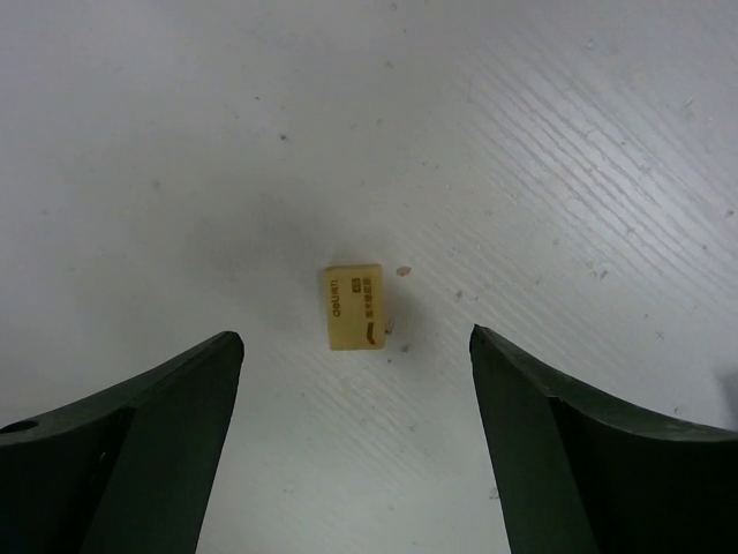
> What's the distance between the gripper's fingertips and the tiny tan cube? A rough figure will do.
approx. 3 centimeters
